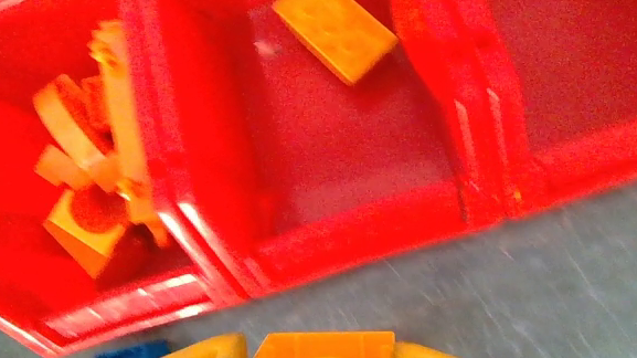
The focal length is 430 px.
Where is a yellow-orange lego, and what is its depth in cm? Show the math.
Location: (337, 29)
Endpoints: (309, 49), (356, 3)
Apparent size = sqrt((356 - 309)^2 + (49 - 3)^2) = 66 px
Actual size: about 3.3 cm
Depth = focal length * actual size / apparent size = 430 * 3.3 / 66 = 21.5 cm
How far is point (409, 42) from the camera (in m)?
0.195
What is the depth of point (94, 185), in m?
0.227
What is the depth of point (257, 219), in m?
0.217
